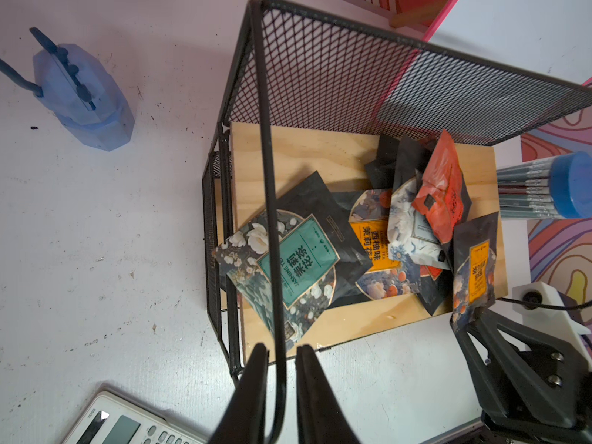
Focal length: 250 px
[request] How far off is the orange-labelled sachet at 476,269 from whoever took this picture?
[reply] Around 24.1 centimeters.
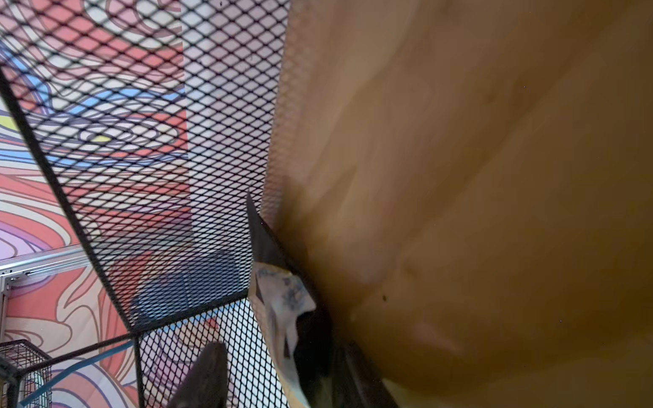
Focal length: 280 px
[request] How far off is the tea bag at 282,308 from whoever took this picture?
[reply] Around 9.6 centimeters.
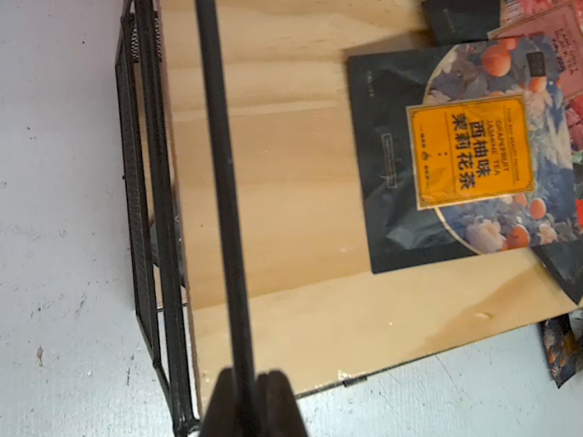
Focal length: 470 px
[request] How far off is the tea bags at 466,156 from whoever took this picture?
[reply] Around 19.8 centimeters.
